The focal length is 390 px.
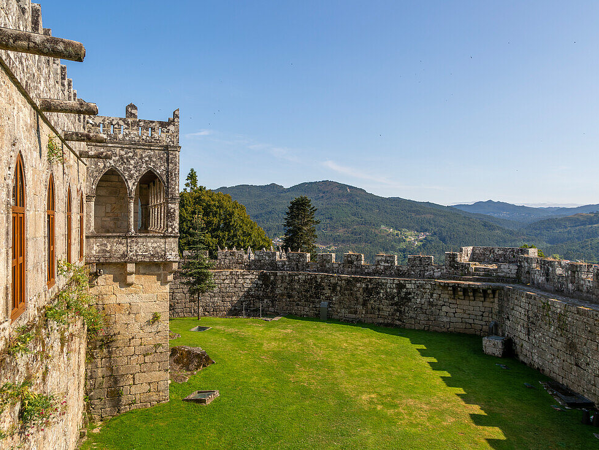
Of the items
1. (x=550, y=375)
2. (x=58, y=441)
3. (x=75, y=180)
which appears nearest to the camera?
(x=58, y=441)

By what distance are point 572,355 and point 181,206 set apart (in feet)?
88.2

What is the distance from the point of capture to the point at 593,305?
10.3m

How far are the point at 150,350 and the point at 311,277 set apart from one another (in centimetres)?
972

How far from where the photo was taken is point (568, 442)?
26.2ft

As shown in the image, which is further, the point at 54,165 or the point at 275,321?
the point at 275,321

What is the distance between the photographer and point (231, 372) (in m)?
12.1

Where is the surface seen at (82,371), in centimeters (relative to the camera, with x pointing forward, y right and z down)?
(924, -500, 337)

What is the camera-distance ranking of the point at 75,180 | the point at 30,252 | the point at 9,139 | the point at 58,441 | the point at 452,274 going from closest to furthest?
the point at 9,139 < the point at 30,252 < the point at 58,441 < the point at 75,180 < the point at 452,274

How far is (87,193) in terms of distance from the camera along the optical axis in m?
9.90

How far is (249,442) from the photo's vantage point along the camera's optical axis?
27.5 ft

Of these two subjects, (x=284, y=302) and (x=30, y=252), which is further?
(x=284, y=302)

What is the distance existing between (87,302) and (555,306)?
1211 cm

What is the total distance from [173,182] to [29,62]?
5.85m

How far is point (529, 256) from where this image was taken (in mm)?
14588

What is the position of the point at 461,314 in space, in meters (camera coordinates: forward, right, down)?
(15.92, 6.63, 3.65)

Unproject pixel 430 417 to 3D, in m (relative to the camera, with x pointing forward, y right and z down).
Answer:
(9.32, 3.13, 4.59)

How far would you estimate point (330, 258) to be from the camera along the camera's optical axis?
758 inches

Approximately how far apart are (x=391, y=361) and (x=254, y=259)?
9.41 m

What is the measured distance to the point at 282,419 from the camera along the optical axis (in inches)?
367

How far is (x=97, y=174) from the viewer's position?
10.1 m

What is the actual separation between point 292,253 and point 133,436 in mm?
12174
